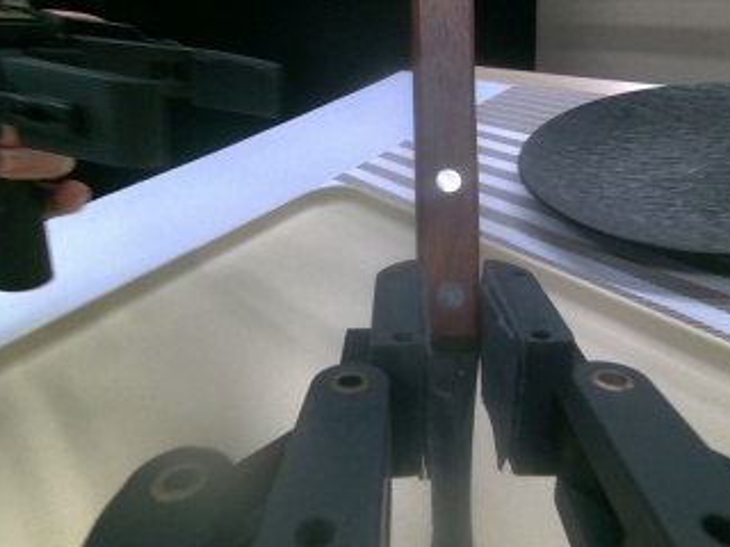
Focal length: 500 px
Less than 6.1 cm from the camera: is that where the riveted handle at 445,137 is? no
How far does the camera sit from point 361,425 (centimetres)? approximately 6.2 cm
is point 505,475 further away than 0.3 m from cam no
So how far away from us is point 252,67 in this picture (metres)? approximately 0.215 m
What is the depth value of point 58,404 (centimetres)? approximately 24.9 cm
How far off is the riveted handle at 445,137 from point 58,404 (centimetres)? approximately 24.2 cm
